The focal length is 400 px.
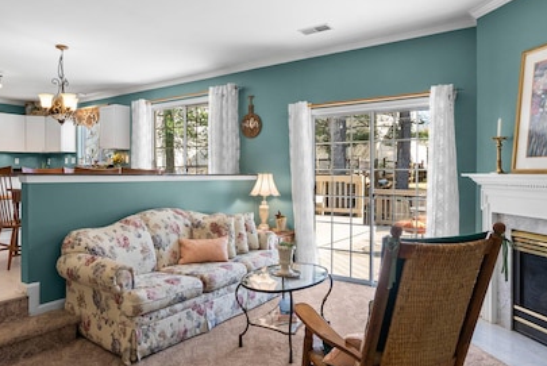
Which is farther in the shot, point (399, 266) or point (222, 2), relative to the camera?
point (222, 2)

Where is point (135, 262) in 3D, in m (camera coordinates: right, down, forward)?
(-1.22, 0.69, 3.47)

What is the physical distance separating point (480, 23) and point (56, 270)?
14.5ft

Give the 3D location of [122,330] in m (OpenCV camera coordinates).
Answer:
(-1.08, 1.04, 2.82)

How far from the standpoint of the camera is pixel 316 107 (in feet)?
16.7

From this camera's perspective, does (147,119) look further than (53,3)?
Yes

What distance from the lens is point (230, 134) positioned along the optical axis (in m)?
5.70

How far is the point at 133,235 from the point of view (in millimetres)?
3554

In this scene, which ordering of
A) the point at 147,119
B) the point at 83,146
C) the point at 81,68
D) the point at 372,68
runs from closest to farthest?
the point at 372,68
the point at 81,68
the point at 147,119
the point at 83,146

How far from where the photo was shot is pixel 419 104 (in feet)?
14.8

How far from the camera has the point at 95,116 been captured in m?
7.37

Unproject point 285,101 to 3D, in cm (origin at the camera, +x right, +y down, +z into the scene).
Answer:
(14, -108, 534)

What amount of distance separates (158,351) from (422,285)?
6.86 feet

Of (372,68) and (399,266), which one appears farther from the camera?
(372,68)

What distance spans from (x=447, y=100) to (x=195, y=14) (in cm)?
265

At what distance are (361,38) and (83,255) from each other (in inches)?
145

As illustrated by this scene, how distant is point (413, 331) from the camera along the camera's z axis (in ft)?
5.82

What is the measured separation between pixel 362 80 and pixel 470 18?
1.21m

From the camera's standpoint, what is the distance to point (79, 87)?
6942 millimetres

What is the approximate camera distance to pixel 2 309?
289cm

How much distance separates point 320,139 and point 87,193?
2.91 m

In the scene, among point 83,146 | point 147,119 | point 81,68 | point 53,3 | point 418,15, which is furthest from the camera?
point 83,146

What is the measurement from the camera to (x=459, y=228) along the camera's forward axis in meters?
4.25
